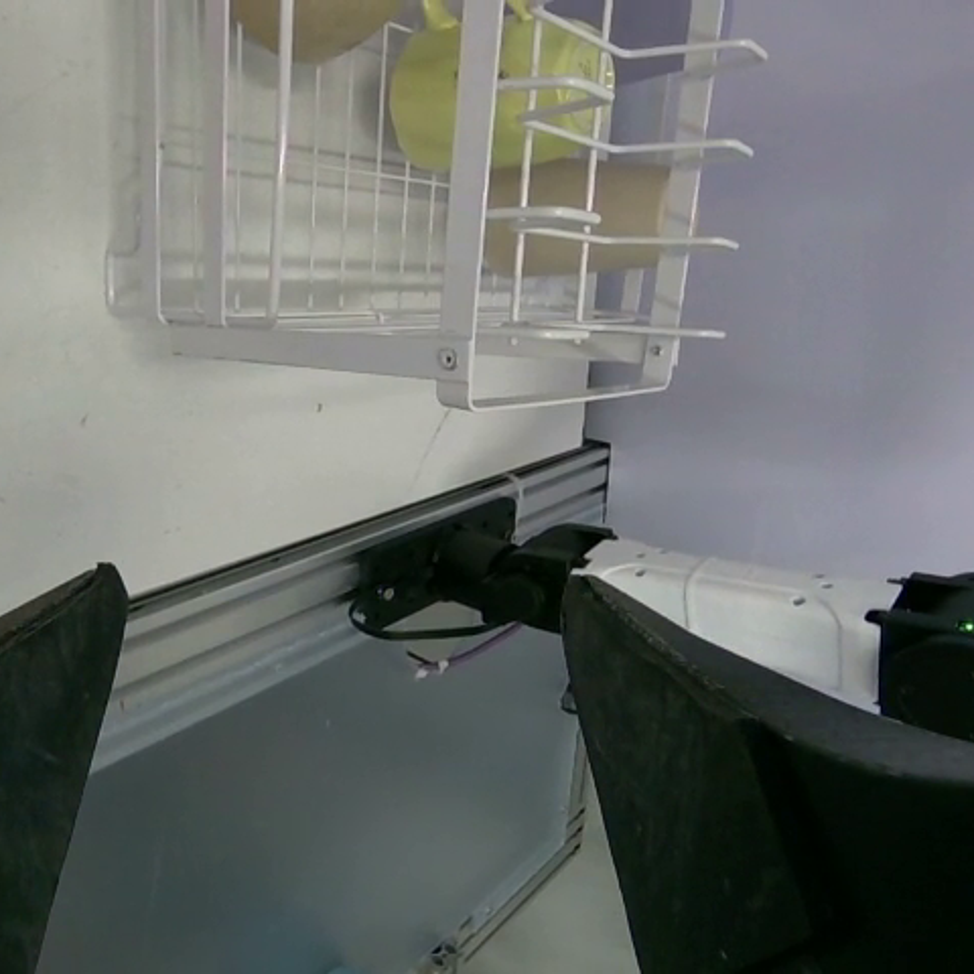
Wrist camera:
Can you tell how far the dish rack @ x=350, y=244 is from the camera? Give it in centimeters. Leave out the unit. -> 54.1
